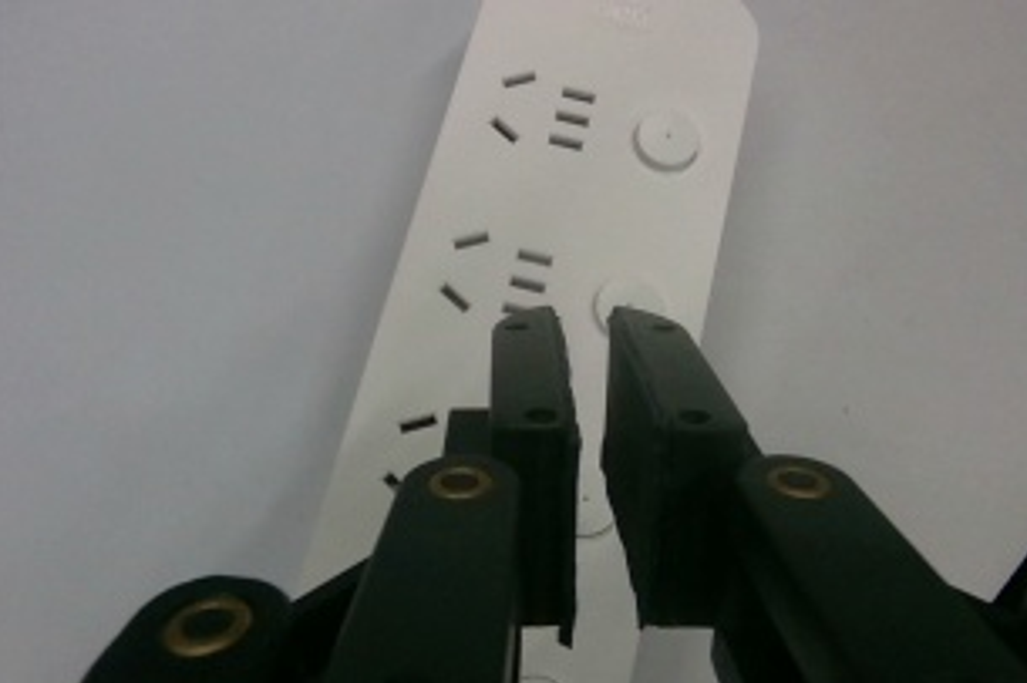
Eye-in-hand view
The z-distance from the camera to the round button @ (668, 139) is 17.0 cm.
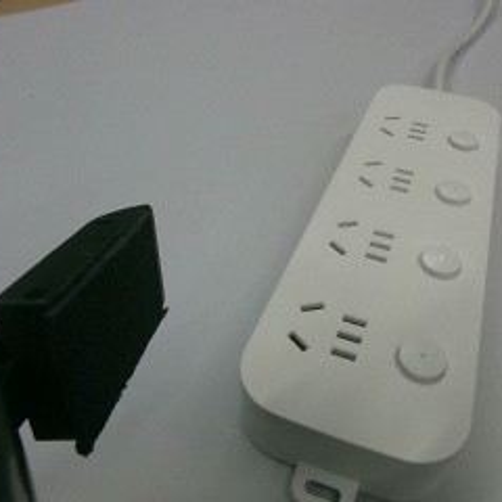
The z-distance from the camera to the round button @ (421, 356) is 14.0 cm.
